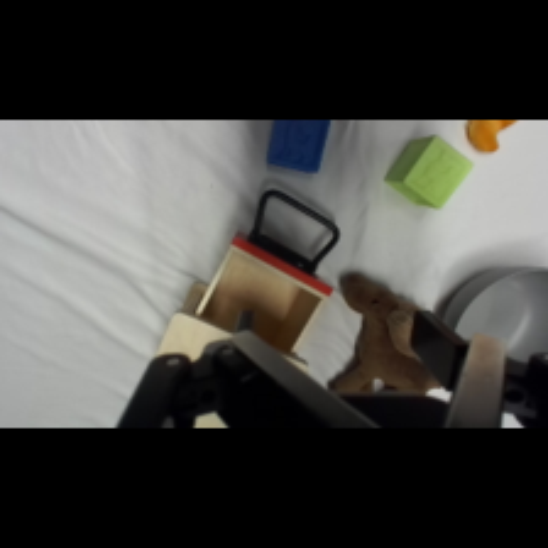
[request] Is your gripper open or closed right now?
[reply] It's open.
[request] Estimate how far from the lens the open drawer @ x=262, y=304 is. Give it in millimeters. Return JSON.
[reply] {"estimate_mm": 399}
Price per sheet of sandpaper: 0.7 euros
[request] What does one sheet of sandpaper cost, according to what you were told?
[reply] One sheet of sandpaper costs 0.7 euros.
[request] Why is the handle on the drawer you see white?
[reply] It isn't white; it's black.
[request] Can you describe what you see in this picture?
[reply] I see my gripper over a white cloth with a small wooden drawer, a brown plush toy, a blue block, a green block, a grey bowl and part of an orange object.
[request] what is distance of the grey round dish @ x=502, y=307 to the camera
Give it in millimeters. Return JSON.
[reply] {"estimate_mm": 421}
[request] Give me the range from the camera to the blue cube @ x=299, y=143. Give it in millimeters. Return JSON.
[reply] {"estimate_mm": 302}
